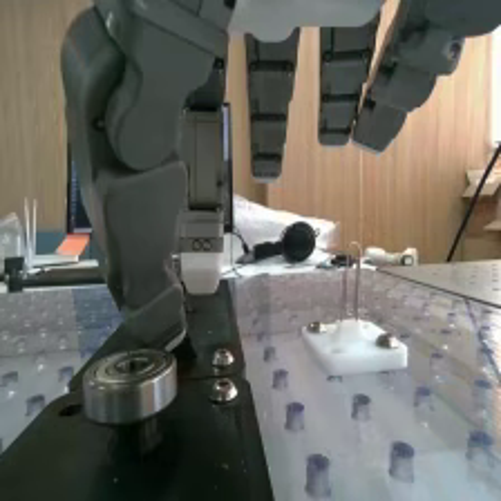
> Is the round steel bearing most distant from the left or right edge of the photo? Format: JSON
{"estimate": "right"}
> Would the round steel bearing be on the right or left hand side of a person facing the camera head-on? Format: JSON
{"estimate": "right"}
